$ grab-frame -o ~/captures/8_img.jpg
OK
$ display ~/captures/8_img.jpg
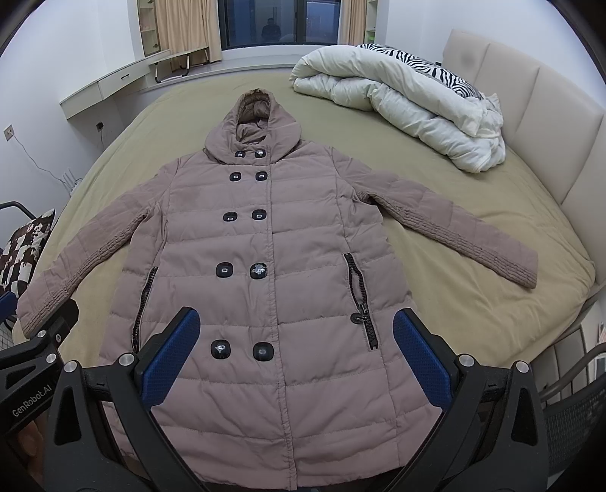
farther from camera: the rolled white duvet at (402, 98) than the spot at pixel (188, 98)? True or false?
False
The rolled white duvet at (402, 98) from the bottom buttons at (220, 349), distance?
939 mm
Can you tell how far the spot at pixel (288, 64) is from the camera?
2019 mm
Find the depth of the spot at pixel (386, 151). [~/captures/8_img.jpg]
593 mm
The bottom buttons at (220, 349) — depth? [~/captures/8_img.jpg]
267 mm
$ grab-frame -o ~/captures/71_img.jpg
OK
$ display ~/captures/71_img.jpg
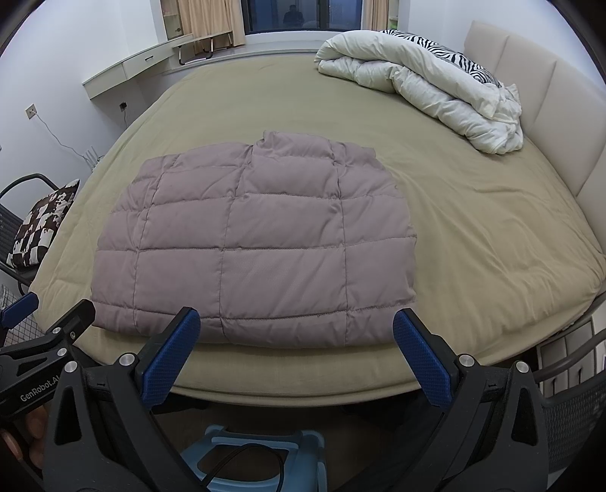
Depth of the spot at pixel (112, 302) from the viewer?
252 mm
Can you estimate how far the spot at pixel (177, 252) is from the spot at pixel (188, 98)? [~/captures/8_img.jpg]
1102 mm
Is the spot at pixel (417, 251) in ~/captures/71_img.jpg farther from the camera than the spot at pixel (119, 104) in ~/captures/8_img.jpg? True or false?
False
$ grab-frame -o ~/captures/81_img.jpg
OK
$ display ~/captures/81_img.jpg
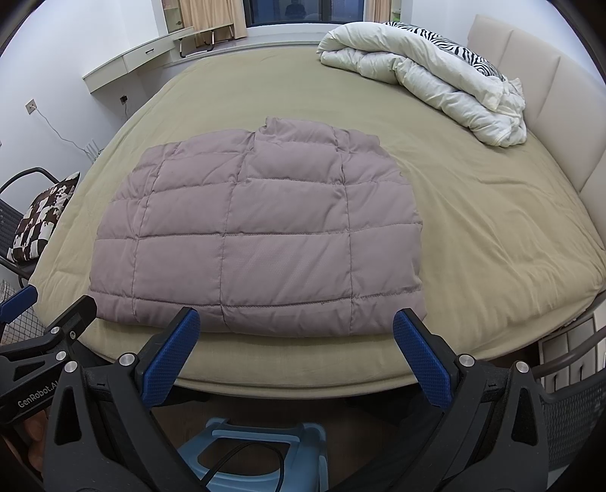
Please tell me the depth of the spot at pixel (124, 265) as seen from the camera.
259 mm
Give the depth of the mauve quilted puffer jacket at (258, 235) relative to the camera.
252 mm
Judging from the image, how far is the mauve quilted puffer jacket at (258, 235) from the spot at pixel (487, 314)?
347 mm
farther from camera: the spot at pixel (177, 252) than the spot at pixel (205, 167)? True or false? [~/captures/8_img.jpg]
False
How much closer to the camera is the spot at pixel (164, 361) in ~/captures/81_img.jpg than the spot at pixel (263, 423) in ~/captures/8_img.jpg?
146 mm
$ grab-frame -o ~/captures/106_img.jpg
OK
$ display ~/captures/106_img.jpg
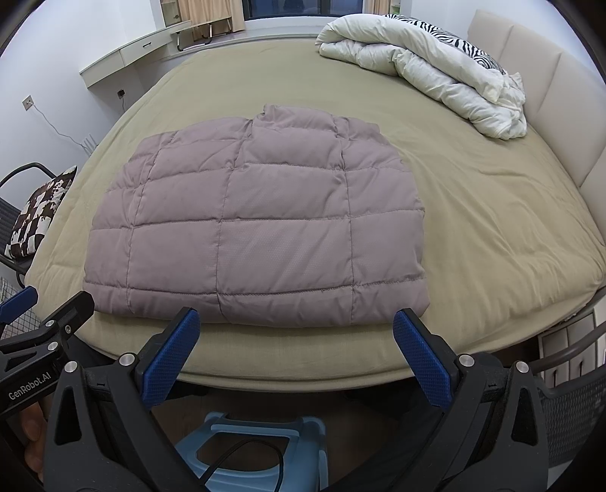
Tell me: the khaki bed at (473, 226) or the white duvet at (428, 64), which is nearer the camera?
The khaki bed
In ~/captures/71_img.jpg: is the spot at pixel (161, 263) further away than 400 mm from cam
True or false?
False
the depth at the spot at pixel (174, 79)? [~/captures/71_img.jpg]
1849 mm
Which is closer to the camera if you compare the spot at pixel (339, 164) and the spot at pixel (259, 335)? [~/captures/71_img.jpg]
The spot at pixel (259, 335)
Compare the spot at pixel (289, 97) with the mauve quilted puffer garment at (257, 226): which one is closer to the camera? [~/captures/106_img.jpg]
The mauve quilted puffer garment at (257, 226)
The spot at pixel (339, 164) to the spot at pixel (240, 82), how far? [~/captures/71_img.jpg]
907 mm
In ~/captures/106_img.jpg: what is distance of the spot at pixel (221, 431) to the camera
449 mm
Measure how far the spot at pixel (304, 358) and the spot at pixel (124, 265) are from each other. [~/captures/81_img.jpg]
267 mm
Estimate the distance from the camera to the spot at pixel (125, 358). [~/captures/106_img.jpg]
61 mm
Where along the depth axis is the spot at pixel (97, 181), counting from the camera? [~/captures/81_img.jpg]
480 mm
